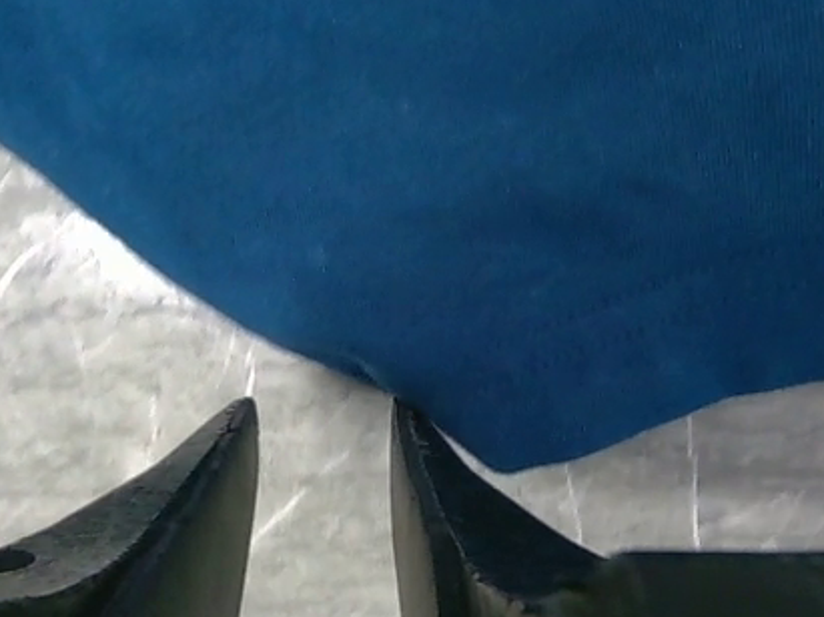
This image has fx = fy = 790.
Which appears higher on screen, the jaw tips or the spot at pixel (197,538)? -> the jaw tips
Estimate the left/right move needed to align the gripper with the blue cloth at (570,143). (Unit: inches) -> right by 1.6
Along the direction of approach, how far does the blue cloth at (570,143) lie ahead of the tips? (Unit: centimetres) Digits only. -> 2.3
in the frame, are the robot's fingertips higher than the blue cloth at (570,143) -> no
